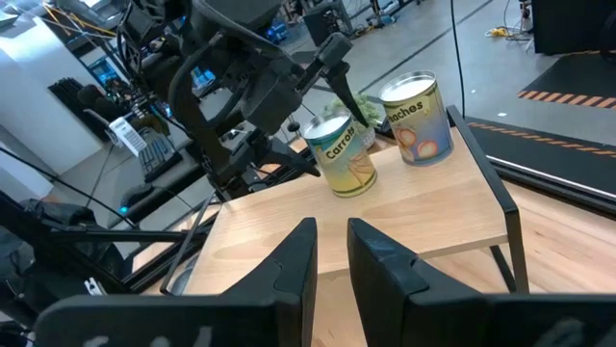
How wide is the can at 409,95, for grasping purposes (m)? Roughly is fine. 0.06
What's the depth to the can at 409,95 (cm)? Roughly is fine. 34
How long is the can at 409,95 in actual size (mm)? 115
